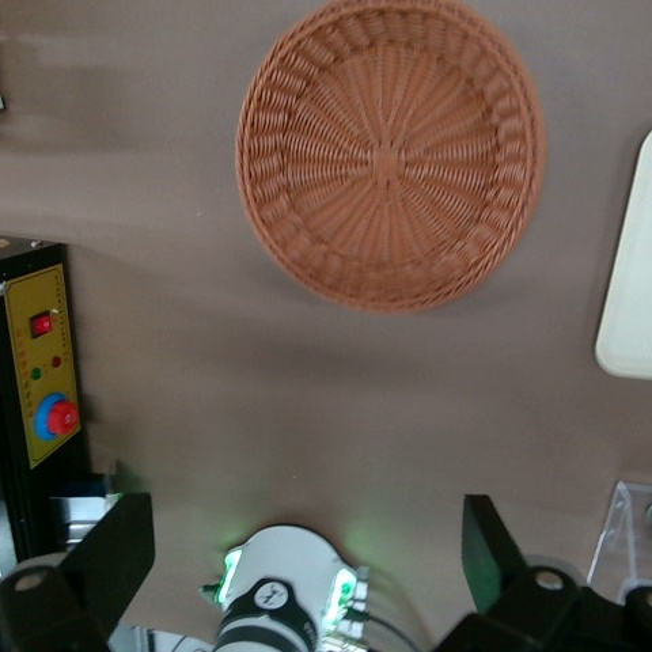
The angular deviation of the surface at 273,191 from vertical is 35 degrees.
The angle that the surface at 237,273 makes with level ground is 0 degrees.
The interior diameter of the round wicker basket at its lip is 0.276m.
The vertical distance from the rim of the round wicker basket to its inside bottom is 0.046m.
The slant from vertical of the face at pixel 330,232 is 86 degrees.
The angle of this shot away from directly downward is 22 degrees.
